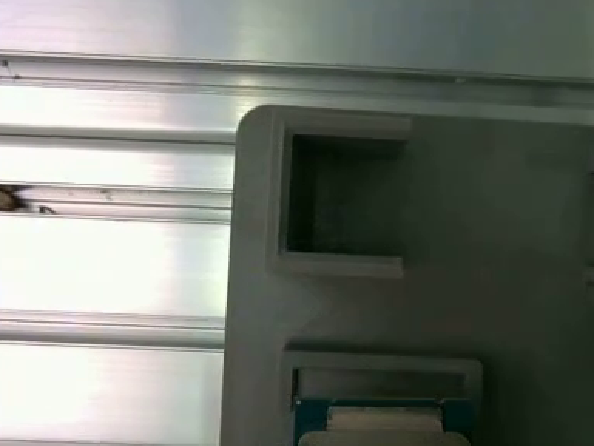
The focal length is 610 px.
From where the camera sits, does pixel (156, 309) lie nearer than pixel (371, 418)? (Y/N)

N.

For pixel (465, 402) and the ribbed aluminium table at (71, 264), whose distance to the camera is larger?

The ribbed aluminium table at (71, 264).

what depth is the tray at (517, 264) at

7.1 in.

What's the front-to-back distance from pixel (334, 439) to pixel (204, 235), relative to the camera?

1.8 in.

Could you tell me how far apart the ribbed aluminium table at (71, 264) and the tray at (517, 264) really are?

5.4 in.

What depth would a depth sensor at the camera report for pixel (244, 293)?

7.3 in.

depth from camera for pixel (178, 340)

7.6 in.

